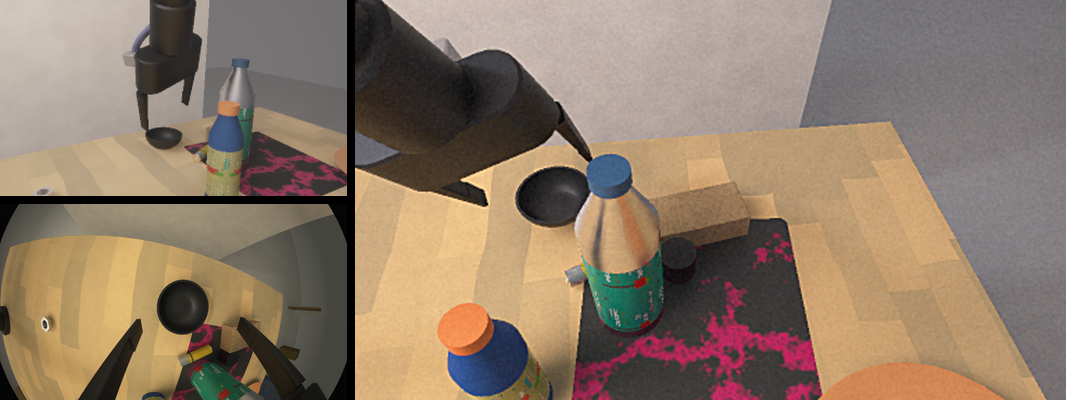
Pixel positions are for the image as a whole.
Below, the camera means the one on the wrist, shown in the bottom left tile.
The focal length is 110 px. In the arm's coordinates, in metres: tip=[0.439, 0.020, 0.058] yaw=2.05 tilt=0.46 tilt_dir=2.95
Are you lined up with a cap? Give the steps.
Cap: at (228, 358)
Where the gripper would land: (174, 316)
Gap right in the picture ≈ 0.103 m
Gap up in the picture ≈ -0.088 m
Picture right, in the arm's axes = (cos(yaw), sin(yaw)) = (cos(2.05), sin(2.05)) = (-0.461, 0.887)
Picture up, in the arm's axes = (-sin(yaw), cos(yaw)) = (-0.887, -0.461)
Move = gap right * picture right + gap up * picture up = 0.103 * (-0.461, 0.887) + (-0.088) * (-0.887, -0.461) = (0.031, 0.132) m
Goal = tip + move = (0.439, 0.020) + (0.031, 0.132) = (0.470, 0.152) m
Distance to move = sqrt(0.031^2 + 0.132^2) = 0.136 m
Lined up (within 0.02 m)? 0.136 >= 0.02, so no
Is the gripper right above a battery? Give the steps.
Battery: at (194, 355)
Where the gripper would land: (174, 316)
Gap right in the picture ≈ 0.033 m
Gap up in the picture ≈ -0.071 m
Picture right, in the arm's axes = (cos(yaw), sin(yaw)) = (cos(2.05), sin(2.05)) = (-0.461, 0.887)
Picture up, in the arm's axes = (-sin(yaw), cos(yaw)) = (-0.887, -0.461)
Move = gap right * picture right + gap up * picture up = 0.033 * (-0.461, 0.887) + (-0.071) * (-0.887, -0.461) = (0.048, 0.062) m
Goal = tip + move = (0.439, 0.020) + (0.048, 0.062) = (0.487, 0.082) m
Distance to move = sqrt(0.048^2 + 0.062^2) = 0.078 m
Lined up (within 0.02 m)? 0.078 >= 0.02, so no
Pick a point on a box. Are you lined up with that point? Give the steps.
Box: at (233, 337)
Where the gripper would land: (174, 316)
Gap right in the picture ≈ 0.107 m
Gap up in the picture ≈ -0.043 m
Picture right, in the arm's axes = (cos(yaw), sin(yaw)) = (cos(2.05), sin(2.05)) = (-0.461, 0.887)
Picture up, in the arm's axes = (-sin(yaw), cos(yaw)) = (-0.887, -0.461)
Move = gap right * picture right + gap up * picture up = 0.107 * (-0.461, 0.887) + (-0.043) * (-0.887, -0.461) = (-0.011, 0.115) m
Goal = tip + move = (0.439, 0.020) + (-0.011, 0.115) = (0.428, 0.135) m
Distance to move = sqrt((-0.011)^2 + 0.115^2) = 0.116 m
Lined up (within 0.02 m)? 0.116 >= 0.02, so no
